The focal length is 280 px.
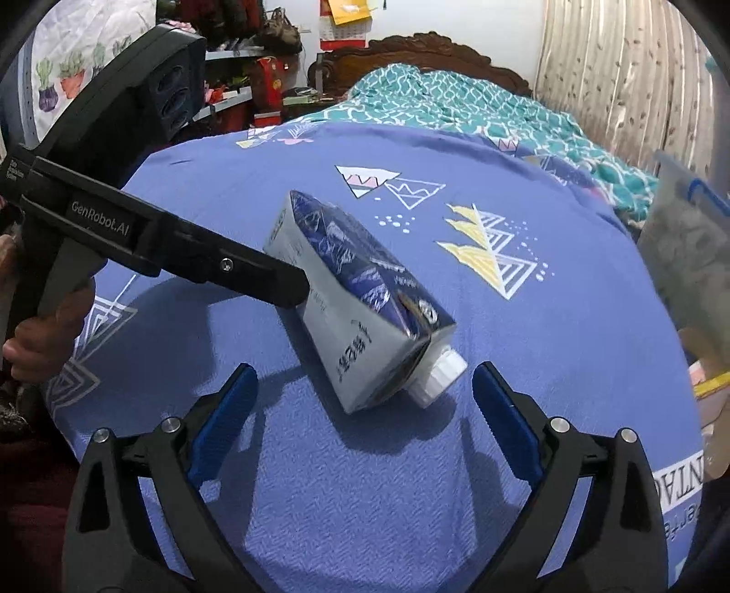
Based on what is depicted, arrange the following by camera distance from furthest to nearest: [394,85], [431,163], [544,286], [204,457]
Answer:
[394,85], [431,163], [544,286], [204,457]

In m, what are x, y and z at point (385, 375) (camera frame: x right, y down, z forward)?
(0.007, 0.028, 0.097)

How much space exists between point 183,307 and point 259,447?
0.118 metres

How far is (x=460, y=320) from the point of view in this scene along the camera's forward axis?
17.3cm

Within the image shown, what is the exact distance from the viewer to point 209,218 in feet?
0.844

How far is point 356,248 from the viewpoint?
124 millimetres

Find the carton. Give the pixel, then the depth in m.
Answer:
(361, 297), 0.106 m

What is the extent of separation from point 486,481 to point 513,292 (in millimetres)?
141

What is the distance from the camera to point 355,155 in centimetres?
41.3

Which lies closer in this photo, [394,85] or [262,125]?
[394,85]

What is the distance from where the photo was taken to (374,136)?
514 millimetres

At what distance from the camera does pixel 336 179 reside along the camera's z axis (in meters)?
0.333

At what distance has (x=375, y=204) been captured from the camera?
28.4 centimetres

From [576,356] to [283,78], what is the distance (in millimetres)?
2499

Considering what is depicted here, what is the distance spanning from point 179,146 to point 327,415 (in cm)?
78.6

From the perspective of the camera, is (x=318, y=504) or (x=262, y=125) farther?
(x=262, y=125)

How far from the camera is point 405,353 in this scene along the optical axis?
0.304 feet

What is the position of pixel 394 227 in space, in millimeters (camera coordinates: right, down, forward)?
(27, -60, 250)
